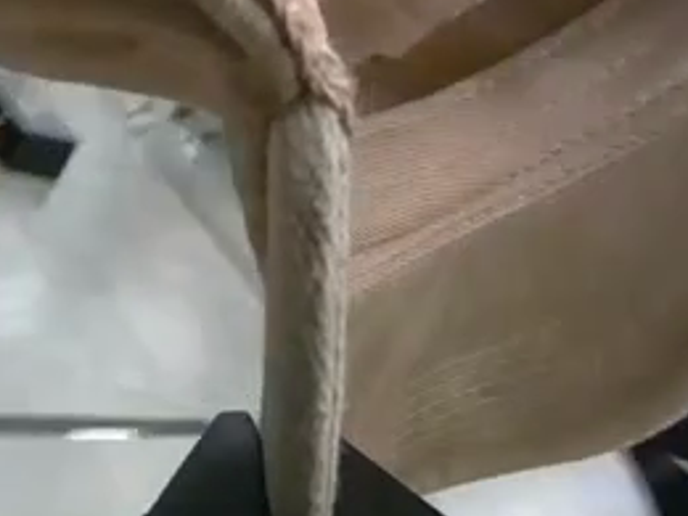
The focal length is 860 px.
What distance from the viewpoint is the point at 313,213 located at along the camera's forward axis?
0.08 metres

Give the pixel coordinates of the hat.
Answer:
(599, 141)

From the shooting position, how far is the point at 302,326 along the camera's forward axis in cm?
7.9

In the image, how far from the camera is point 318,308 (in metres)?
0.08

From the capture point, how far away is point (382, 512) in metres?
0.08
